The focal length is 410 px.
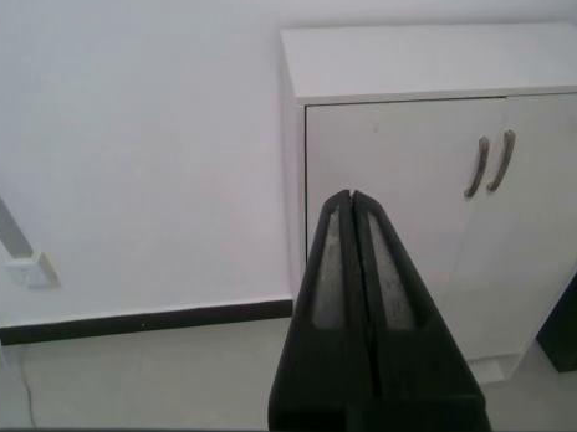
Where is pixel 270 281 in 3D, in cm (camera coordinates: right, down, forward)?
(-4.6, 17.1, 106.6)

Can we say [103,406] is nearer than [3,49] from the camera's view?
No

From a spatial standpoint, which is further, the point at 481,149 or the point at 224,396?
the point at 224,396

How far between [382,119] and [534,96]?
198 mm

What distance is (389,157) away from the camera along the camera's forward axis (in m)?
0.499

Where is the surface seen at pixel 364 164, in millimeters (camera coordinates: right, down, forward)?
(96, -64, 501)

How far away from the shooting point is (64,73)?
2.308ft

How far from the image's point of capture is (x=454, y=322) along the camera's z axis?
0.766 m

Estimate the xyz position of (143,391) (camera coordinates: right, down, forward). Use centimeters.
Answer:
(-35.5, 43.5, 101.8)

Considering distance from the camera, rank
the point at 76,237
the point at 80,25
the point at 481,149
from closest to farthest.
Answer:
the point at 481,149 → the point at 80,25 → the point at 76,237

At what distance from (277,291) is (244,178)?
1.228 ft

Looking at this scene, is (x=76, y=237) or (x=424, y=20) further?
(x=76, y=237)

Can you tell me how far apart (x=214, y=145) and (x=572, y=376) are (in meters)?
1.059

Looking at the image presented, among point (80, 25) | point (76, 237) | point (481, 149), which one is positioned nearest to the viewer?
point (481, 149)

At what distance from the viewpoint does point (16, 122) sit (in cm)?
74.9

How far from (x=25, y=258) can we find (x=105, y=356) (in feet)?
1.079

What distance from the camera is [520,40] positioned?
615 mm

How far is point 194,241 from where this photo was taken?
3.129ft

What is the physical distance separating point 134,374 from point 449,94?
3.233ft

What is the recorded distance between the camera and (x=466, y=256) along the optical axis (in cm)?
64.7

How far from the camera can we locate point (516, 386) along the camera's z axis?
98.2cm

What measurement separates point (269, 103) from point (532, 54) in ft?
1.427

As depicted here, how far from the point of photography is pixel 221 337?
3.620 feet
